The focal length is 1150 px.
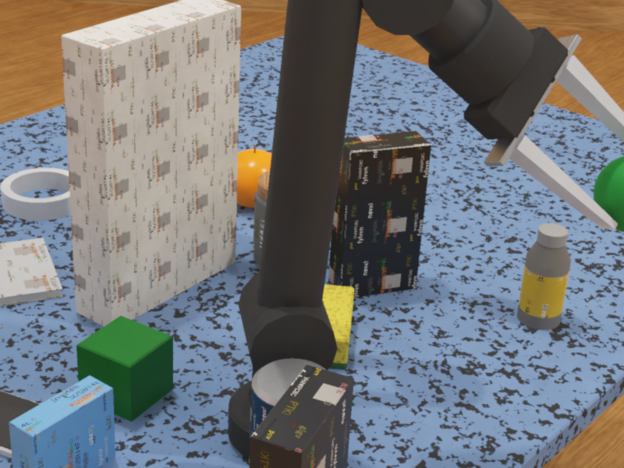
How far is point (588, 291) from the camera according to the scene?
1.286 metres

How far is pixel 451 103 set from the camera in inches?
70.00

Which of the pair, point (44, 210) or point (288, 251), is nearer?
point (288, 251)

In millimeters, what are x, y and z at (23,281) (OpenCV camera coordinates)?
(-307, 51, 1222)

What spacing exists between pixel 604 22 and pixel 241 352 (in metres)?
3.743

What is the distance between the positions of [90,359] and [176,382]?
0.098m

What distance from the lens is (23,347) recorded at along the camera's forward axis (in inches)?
44.56

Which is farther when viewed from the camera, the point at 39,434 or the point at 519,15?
the point at 519,15

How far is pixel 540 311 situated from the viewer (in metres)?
1.199

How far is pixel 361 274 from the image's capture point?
1236 mm

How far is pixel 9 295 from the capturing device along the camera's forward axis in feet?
3.926

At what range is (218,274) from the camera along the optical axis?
1.278m

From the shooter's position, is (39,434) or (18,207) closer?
(39,434)

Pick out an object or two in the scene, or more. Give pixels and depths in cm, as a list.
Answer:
- block (129, 364): 100.8 cm

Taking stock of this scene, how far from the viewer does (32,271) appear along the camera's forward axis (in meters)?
1.241

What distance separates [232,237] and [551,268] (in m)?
0.351

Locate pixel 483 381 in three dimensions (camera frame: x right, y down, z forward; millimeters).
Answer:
(167, 144, 1120)

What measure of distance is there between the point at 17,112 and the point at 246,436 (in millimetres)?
2733
